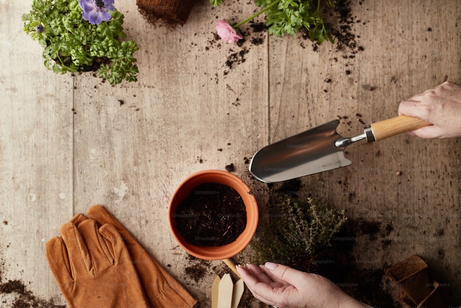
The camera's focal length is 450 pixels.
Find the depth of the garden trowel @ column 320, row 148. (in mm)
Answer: 671 mm.
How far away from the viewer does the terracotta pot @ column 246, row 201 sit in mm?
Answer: 677 mm.
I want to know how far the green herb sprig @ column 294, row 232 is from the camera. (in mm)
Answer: 682 mm.
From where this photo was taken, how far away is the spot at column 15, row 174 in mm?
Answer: 734 mm.
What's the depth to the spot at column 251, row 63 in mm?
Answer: 729 mm.
